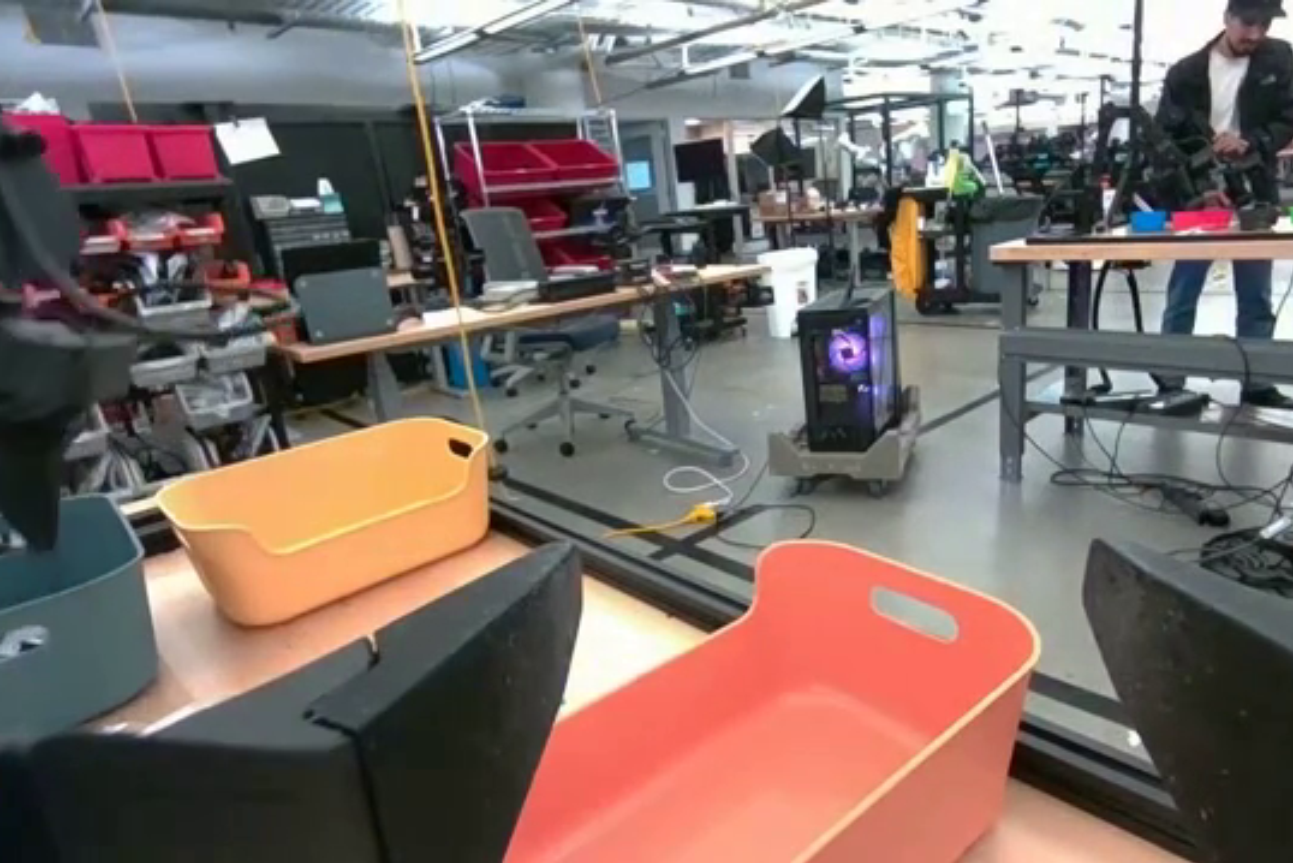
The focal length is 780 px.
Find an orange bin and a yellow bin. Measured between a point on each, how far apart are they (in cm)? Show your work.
Orange bin: at (808, 746), depth: about 34.9 cm
Yellow bin: at (289, 551), depth: about 49.3 cm
Offset across the image: about 32.7 cm
Depth offset = 49.3 - 34.9 = 14.4 cm
Straight-line distance = sqrt(offset across the image^2 + depth offset^2) = sqrt(32.7^2 + 14.4^2) = 35.7 cm
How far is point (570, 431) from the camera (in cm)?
340.6
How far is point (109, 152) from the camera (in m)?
1.67
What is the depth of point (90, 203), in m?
1.67
